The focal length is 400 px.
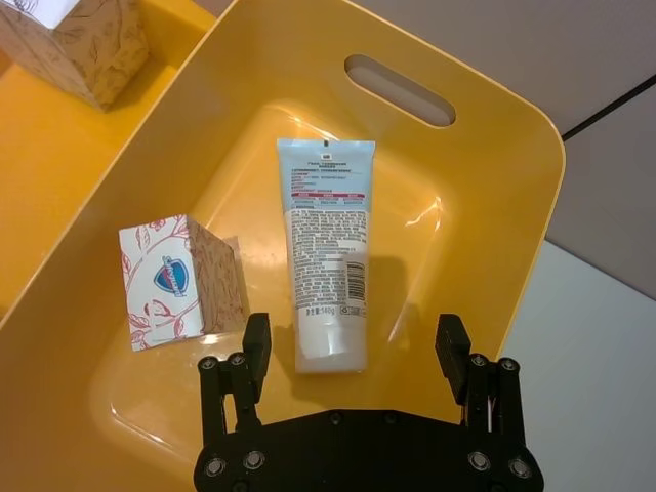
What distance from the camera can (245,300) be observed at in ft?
0.97

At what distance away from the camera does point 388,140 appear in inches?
12.27

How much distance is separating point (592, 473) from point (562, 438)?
0.04m

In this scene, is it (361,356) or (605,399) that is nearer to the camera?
(361,356)

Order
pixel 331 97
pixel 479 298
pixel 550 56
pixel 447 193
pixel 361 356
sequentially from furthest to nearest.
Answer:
pixel 447 193 > pixel 331 97 > pixel 361 356 > pixel 479 298 > pixel 550 56

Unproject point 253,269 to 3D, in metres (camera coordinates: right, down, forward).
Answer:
(-0.057, 0.018, 0.304)

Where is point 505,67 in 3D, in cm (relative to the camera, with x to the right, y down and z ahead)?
(9.3, -9.4, 21.0)

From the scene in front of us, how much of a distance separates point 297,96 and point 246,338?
21.8 cm

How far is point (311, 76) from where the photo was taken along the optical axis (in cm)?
28.3

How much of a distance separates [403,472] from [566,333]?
28.2 cm

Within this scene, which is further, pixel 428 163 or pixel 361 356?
pixel 428 163

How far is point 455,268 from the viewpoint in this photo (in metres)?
0.29

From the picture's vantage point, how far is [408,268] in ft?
1.05

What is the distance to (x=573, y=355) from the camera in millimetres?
326

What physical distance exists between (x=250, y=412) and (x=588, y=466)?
327mm

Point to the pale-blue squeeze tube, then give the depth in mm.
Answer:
(326,247), 258 mm

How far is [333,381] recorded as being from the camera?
30.0cm

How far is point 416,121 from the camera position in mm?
279
